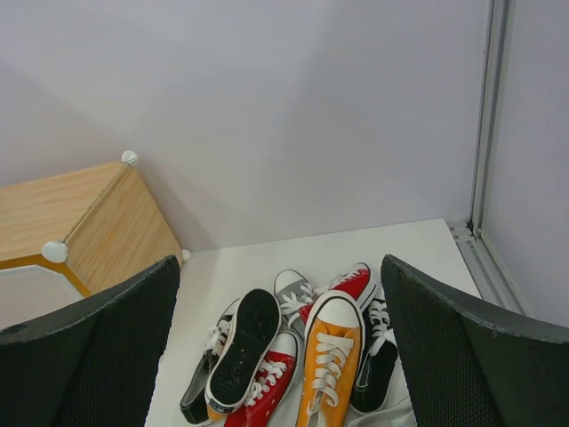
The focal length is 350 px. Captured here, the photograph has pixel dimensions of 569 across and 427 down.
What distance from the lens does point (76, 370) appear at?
7.5 centimetres

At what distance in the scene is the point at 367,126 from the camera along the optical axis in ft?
2.37

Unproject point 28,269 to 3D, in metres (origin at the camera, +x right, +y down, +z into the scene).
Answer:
(-0.397, 0.086, 0.536)

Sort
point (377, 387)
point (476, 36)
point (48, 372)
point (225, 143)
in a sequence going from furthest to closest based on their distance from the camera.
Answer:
point (225, 143) > point (476, 36) > point (377, 387) > point (48, 372)

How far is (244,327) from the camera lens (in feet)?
2.03

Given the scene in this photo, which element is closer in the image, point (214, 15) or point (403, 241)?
point (214, 15)

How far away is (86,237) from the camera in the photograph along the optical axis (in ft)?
1.95

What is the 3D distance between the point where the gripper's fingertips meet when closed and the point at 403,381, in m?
0.53

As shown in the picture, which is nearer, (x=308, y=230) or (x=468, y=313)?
(x=468, y=313)

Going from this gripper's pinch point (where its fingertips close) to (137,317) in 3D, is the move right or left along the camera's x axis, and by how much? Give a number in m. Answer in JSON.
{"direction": "left", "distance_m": 0.043}

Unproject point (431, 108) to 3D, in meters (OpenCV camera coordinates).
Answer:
(0.299, -0.213, 0.691)

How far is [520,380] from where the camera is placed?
2.41 inches

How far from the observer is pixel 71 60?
0.68m

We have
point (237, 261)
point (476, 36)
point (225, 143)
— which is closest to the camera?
point (476, 36)

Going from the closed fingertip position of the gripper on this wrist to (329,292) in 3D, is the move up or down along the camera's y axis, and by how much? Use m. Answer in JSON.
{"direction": "down", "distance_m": 0.098}

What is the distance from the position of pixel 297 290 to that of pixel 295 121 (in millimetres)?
349

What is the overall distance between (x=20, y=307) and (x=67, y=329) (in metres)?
0.68

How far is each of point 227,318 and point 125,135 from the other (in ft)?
1.51

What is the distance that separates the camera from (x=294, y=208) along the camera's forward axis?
2.833 ft

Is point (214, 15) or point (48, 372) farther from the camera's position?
point (214, 15)

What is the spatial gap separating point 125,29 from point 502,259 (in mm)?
882

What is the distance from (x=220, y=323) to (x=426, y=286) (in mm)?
631

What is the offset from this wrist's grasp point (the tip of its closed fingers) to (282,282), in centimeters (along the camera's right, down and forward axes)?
(0.1, 12.5, 59.8)

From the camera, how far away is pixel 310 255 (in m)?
0.85

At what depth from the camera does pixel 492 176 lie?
2.385 ft

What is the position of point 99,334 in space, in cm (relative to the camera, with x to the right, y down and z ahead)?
(-4.5, 3.0, 8.4)

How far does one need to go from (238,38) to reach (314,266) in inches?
20.00
